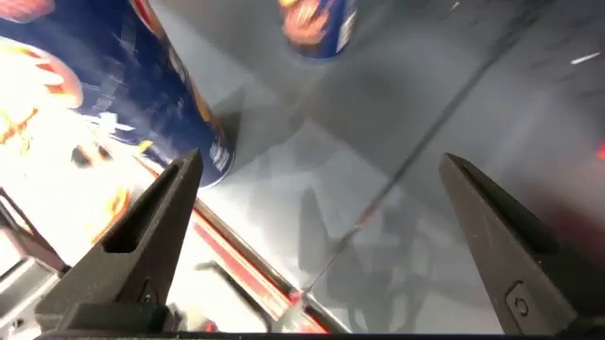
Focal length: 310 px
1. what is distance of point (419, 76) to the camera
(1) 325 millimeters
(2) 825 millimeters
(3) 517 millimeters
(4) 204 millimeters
1
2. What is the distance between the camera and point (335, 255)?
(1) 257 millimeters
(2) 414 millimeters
1
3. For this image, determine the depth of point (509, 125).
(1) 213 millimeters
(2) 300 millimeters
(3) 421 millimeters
2
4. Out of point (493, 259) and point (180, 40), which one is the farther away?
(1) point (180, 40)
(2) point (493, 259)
1
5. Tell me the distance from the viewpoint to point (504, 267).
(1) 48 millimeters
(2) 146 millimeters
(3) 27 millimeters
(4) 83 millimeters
4
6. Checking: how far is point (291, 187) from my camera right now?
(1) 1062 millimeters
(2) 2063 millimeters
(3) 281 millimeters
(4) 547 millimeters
3
